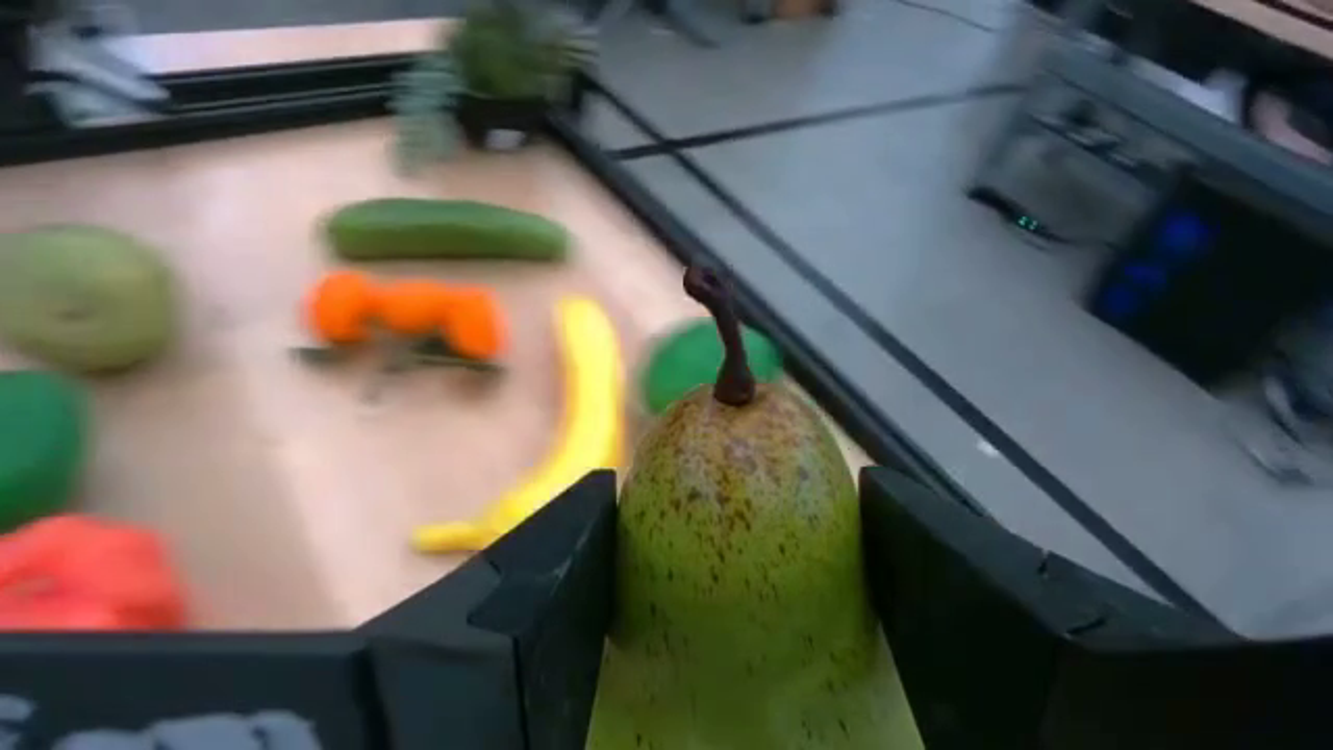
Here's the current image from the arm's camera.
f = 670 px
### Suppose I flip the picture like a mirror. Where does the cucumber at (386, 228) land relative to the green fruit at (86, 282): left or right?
left

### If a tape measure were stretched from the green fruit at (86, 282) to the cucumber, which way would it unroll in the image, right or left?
right

